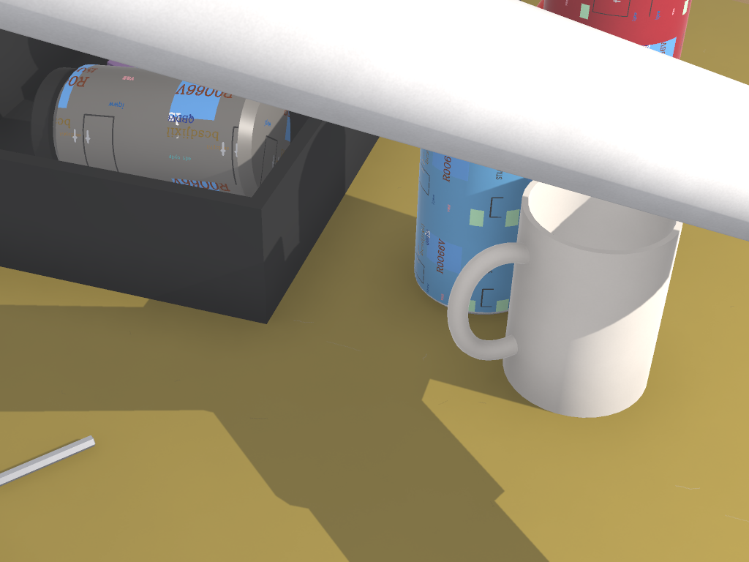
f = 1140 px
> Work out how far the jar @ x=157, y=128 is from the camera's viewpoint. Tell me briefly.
64.1 cm from the camera.
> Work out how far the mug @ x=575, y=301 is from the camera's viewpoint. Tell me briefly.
52.4 cm from the camera.
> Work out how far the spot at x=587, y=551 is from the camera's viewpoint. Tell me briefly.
49.9 cm from the camera.
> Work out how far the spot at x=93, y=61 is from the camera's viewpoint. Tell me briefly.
85.2 cm from the camera.
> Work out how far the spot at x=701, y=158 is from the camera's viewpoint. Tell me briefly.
36.8 cm from the camera.
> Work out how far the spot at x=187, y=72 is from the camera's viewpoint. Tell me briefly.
30.8 cm from the camera.
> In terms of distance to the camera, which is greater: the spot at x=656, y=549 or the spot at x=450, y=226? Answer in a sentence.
My answer is the spot at x=450, y=226.
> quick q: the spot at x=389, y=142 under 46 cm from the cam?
no
